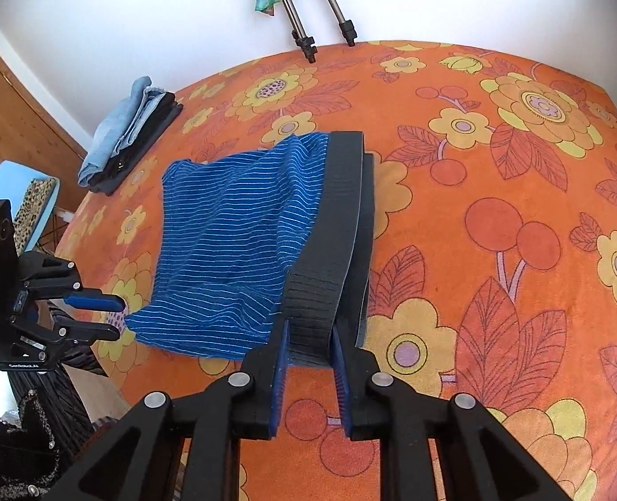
The distance between the camera and point column 482, row 104 comes out to 237 mm.
The blue striped pants at pixel column 234, row 244 sit 228 mm from the camera.
Point column 214, row 185 has a depth from the camera of 267 mm.
Depth comparison of point column 136, row 281 and point column 340, row 192: the farther is point column 136, row 281.
